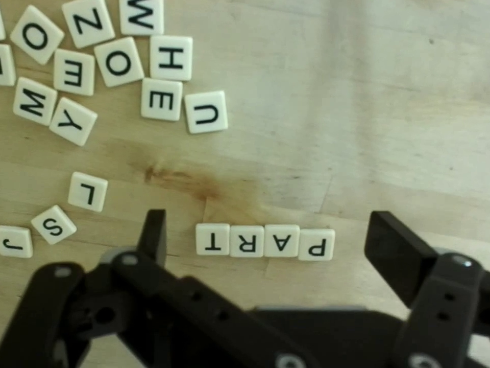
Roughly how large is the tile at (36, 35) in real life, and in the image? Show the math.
Real size: about 1.9 cm
Opposite edges: (24, 51), (49, 19)
Size in pixels = sqrt((49 - 24)^2 + (51 - 19)^2) = 41 px
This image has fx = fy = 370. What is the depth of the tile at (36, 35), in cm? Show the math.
Depth = focal length * real size / size in pixels = 370 * 1.9 / 41 = 17.1 cm
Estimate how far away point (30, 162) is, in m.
0.198
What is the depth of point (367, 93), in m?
0.173
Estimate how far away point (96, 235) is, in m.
0.215
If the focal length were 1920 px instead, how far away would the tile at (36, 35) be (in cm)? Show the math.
Depth = focal length * real size / size in pixels = 1920 * 1.9 / 41 = 89.0 cm
